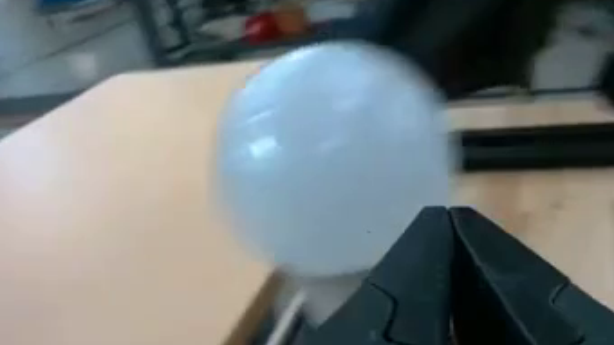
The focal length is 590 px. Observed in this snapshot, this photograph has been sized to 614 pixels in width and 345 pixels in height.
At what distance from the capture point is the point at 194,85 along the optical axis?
3.935 feet

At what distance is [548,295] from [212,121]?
94.5 centimetres

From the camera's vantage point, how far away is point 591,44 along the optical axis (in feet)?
0.624

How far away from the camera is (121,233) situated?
2.402 ft

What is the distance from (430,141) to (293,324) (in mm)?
400

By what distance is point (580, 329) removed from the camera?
0.059 metres

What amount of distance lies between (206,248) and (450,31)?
509 mm

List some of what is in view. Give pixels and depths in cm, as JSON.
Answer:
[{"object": "lightbulb", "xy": [333, 161], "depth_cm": 13.5}]

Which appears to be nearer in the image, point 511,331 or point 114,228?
point 511,331

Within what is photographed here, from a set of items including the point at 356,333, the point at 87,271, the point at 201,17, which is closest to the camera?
the point at 356,333

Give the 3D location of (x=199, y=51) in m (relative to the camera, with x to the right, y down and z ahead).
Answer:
(-0.541, -0.626, 3.081)

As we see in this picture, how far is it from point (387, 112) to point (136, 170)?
79.2 cm

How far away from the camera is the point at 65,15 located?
5.083 metres

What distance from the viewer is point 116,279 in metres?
0.648

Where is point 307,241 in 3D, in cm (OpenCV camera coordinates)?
(0.1, 1.5, 13.5)

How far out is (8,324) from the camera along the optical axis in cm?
62.7

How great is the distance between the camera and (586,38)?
18.9 centimetres

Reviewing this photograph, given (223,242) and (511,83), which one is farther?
(223,242)
